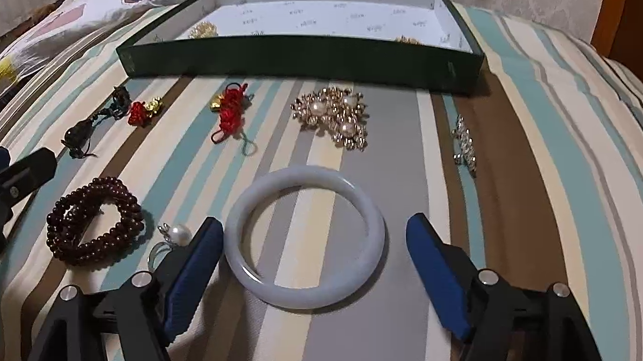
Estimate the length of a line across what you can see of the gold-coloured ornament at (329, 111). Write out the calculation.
Real span ≈ 4.7 cm
Edge pixels: (296, 99), (365, 125)
Span in the image = √((365 - 296)² + (125 - 99)²) = 74 px
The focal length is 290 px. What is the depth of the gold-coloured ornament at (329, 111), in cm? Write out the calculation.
Distance = focal length · real span / span in the image = 290 · 4.7 / 74 = 18.4 cm
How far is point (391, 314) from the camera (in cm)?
9.3
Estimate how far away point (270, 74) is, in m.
0.21
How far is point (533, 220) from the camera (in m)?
0.11
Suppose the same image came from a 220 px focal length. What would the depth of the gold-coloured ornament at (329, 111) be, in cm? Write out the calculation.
Distance = focal length · real span / span in the image = 220 · 4.7 / 74 = 14.0 cm
